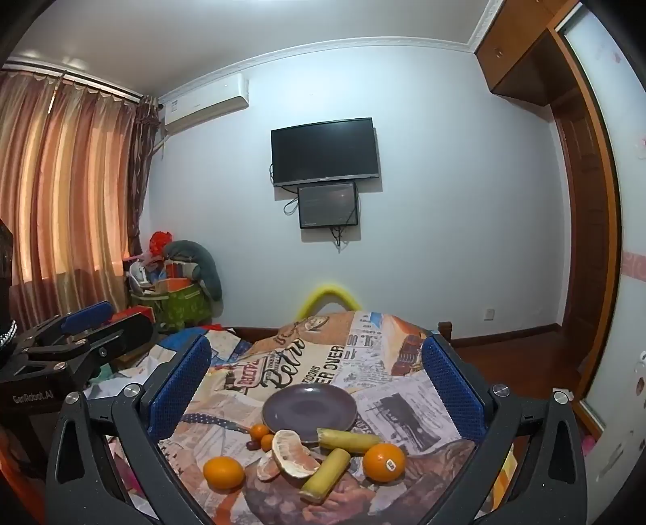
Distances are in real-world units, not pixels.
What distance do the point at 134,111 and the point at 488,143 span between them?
3093 mm

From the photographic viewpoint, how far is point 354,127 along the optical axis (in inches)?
58.96

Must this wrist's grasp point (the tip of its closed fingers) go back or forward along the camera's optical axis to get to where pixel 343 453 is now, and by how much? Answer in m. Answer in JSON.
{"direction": "forward", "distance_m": 0.186}

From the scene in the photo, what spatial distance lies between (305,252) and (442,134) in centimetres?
134.3

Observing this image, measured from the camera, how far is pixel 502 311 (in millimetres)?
1561

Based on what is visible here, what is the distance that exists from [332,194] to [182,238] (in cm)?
134.3

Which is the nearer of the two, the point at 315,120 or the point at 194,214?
the point at 315,120

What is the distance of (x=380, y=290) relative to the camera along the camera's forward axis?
1.718 m

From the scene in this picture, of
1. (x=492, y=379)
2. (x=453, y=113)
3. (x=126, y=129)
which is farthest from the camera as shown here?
(x=126, y=129)

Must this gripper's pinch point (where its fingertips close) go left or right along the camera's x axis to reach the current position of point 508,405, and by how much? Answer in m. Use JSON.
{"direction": "right", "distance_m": 0.064}

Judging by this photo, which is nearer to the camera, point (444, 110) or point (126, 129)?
point (444, 110)

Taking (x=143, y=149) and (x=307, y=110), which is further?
(x=143, y=149)

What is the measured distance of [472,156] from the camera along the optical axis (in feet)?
4.667

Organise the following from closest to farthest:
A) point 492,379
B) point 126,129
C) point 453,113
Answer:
1. point 492,379
2. point 453,113
3. point 126,129

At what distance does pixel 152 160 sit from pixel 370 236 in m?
2.179

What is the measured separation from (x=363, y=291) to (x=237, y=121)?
167.2 cm

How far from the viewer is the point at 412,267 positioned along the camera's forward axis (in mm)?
1648

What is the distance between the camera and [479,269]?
5.091 ft

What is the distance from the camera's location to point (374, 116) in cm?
151.9

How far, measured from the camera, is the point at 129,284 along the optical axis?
5.401ft

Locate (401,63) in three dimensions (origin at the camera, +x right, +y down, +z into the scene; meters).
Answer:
(0.674, -1.608, 1.381)

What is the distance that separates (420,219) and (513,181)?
0.881m

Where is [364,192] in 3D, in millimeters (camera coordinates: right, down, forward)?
(334, -512, 1629)

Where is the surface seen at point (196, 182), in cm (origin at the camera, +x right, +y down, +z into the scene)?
(-101.7, -72.8, 186.5)

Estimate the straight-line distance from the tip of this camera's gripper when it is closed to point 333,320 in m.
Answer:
0.801

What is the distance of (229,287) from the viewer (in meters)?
1.931

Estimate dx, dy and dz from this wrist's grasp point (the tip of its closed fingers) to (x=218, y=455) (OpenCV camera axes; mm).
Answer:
(-170, 290, 191)
